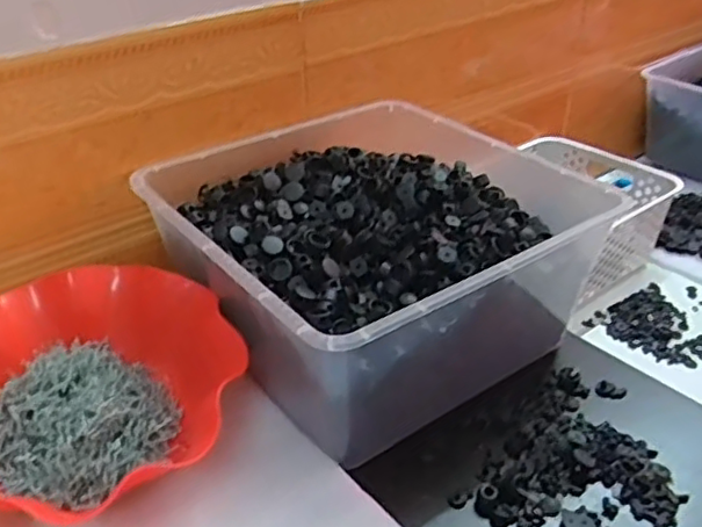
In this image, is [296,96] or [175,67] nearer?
[175,67]

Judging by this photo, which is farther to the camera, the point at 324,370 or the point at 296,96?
the point at 296,96

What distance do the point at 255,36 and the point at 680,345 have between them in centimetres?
56.1

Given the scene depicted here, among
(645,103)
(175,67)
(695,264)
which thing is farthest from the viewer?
(645,103)

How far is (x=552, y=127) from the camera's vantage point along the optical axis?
1102mm

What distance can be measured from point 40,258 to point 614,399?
0.476 meters

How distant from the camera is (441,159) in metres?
0.696

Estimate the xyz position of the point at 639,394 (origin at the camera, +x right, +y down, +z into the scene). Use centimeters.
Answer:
(23.1, 10.4, 57.6)

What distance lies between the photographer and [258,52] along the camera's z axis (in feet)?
2.140

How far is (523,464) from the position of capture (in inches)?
19.63

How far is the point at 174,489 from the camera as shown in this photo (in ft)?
1.577

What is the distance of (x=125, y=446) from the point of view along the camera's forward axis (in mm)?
489

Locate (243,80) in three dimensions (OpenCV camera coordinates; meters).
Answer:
(-0.099, -0.167, 0.652)

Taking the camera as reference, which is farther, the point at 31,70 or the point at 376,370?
the point at 31,70

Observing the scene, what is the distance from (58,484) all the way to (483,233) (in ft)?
1.134

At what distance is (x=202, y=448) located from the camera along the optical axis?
44.4 cm

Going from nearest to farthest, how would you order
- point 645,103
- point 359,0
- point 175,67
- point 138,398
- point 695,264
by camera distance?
point 138,398 < point 175,67 < point 359,0 < point 695,264 < point 645,103

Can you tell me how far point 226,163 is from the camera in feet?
2.156

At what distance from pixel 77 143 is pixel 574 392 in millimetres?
445

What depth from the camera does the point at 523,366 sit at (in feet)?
1.981

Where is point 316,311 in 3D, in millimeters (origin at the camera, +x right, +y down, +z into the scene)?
(-23, 32, 469)

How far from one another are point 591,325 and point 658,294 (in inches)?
4.74

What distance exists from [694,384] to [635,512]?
34.1cm
